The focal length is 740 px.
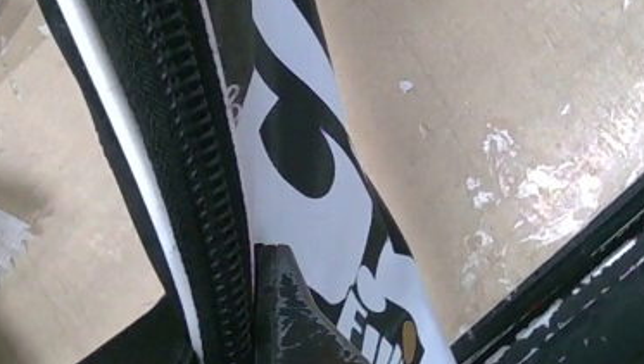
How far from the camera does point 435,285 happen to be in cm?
33.4

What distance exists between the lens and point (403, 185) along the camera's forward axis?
0.33 metres

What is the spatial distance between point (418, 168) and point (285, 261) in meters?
0.19

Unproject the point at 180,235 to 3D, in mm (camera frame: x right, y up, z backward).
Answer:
(-17, -6, -91)

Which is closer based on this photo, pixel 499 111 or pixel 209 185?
pixel 209 185

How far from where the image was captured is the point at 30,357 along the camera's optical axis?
36.0cm

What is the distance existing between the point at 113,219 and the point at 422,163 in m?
0.14

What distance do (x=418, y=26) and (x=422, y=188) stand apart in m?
0.07

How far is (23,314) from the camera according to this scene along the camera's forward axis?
1.167 feet

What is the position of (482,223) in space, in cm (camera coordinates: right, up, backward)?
(6.9, -1.8, -32.8)

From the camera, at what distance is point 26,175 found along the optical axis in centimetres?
34.2

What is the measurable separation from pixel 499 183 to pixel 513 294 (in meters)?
0.05

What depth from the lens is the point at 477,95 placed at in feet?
1.04

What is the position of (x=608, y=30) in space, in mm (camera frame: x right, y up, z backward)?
(118, 63, -308)

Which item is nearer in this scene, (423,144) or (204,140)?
(204,140)

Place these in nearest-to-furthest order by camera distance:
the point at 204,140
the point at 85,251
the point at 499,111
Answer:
the point at 204,140 < the point at 499,111 < the point at 85,251

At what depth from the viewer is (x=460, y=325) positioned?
33.7 cm

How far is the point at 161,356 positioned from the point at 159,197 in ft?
0.06

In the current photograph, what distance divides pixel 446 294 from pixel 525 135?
7.8 centimetres

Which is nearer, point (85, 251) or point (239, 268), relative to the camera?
point (239, 268)

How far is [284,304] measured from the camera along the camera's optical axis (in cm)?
11.4

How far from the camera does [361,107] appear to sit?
1.057 ft

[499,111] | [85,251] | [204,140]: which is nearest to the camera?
[204,140]
